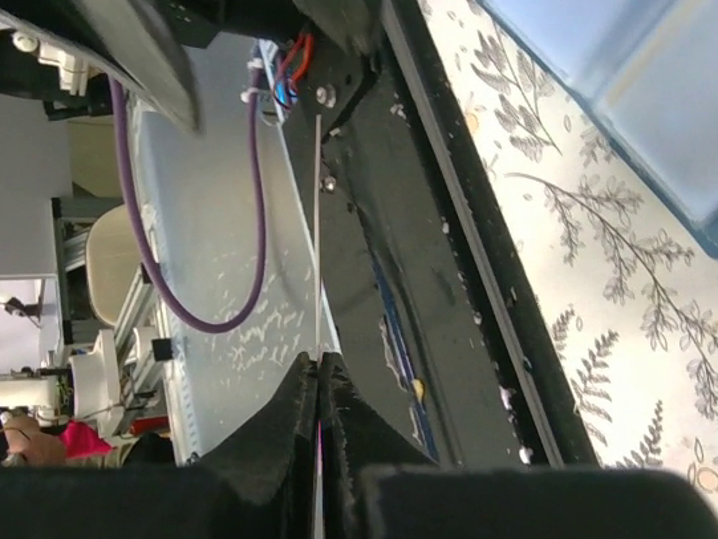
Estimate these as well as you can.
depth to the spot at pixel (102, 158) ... 2.350m.
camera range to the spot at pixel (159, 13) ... 0.106m.
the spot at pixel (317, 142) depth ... 0.386m.
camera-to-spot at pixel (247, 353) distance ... 0.512m.
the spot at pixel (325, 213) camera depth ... 0.384m.
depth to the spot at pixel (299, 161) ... 0.416m.
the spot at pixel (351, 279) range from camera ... 0.360m.
